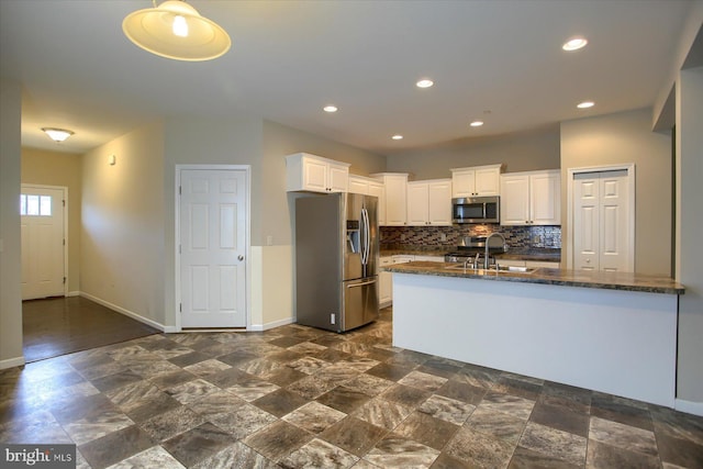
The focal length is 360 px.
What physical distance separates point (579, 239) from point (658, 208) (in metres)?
0.87

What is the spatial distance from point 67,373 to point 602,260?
5.97 m

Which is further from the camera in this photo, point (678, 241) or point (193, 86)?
point (193, 86)

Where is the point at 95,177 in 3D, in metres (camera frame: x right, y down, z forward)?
(-4.63, -1.03, 6.47)

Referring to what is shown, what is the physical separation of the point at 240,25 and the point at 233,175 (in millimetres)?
2387

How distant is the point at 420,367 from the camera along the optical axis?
3.45 metres

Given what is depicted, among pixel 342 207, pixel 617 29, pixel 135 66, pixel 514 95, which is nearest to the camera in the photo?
pixel 617 29

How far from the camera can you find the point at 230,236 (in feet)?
15.4

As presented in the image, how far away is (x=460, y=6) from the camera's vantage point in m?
2.32

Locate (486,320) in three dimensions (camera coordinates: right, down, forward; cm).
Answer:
(128, 81, 340)

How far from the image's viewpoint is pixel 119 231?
5.65 metres

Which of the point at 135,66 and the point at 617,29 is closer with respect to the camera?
the point at 617,29

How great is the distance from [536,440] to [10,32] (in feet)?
15.2

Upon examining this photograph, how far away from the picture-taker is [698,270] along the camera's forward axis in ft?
8.47

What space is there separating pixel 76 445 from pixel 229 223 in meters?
2.89

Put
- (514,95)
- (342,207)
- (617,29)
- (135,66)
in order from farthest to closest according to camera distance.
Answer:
(342,207)
(514,95)
(135,66)
(617,29)

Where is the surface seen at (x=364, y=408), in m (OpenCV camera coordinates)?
(0.09, 1.29, 2.66)

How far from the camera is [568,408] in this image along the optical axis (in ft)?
8.71

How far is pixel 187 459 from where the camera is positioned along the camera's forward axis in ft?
6.75

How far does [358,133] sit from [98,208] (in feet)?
15.7

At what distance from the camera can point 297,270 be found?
5.08 metres

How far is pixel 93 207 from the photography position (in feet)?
21.3

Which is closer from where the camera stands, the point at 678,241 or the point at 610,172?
the point at 678,241
